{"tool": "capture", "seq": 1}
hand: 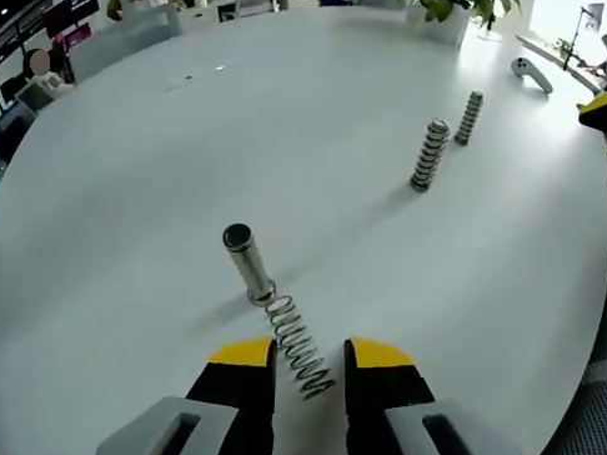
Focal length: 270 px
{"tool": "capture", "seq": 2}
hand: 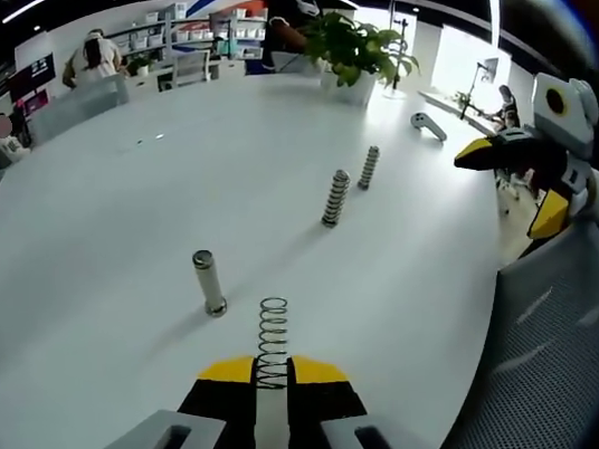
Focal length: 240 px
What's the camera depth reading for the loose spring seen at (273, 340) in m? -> 0.146 m
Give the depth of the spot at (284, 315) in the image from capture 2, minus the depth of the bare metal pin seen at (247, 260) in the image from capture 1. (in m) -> 0.055 m
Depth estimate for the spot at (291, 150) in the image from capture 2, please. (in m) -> 0.364 m
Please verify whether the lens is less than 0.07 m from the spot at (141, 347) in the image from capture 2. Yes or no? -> no
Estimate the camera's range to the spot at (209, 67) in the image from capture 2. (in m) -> 2.344 m
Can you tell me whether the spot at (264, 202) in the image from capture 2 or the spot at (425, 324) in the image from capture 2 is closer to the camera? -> the spot at (425, 324) in the image from capture 2
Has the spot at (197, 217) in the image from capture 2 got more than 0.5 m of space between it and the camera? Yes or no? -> no
